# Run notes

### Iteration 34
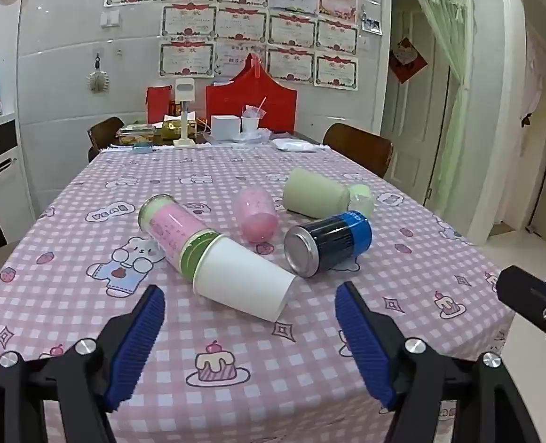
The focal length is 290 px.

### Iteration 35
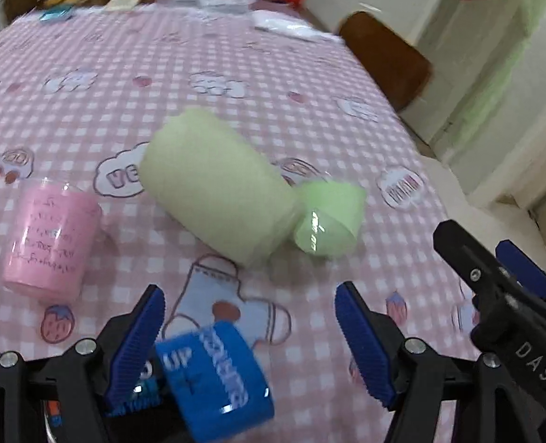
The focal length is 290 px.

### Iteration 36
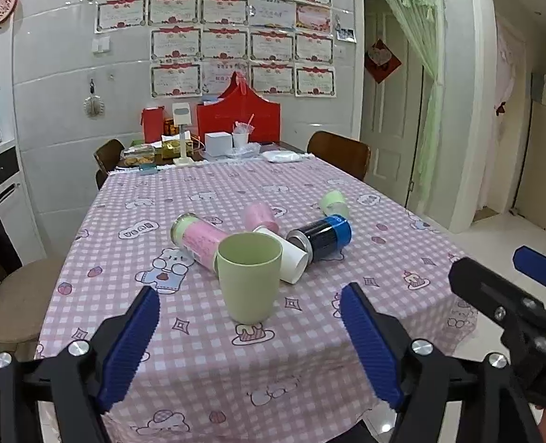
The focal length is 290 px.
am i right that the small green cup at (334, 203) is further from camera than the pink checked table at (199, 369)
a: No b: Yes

b

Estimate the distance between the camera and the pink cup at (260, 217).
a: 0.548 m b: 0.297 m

a

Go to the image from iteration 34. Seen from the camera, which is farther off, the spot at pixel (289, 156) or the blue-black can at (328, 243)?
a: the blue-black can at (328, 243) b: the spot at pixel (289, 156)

b

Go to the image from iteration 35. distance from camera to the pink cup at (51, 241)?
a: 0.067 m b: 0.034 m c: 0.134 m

c

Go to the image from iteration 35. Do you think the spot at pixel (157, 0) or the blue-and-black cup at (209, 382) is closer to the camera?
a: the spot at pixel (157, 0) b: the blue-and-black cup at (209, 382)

b

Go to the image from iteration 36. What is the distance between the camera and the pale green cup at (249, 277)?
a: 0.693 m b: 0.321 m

b

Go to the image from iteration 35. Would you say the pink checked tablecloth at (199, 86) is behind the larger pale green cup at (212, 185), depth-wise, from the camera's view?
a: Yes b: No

a

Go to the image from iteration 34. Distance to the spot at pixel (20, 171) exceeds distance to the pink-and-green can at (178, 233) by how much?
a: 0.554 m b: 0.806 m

b

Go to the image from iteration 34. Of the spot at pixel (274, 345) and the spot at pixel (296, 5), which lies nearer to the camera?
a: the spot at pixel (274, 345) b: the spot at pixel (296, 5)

a

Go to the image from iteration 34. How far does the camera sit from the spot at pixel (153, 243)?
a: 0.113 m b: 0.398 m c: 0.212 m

b

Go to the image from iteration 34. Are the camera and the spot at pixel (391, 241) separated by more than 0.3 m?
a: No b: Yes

b

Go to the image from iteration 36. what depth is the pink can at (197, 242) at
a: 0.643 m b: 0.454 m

b

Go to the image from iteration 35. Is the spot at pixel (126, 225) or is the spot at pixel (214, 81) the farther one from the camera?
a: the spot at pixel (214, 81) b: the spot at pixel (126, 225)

a

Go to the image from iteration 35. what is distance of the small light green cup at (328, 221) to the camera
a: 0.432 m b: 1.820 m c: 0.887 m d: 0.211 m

d

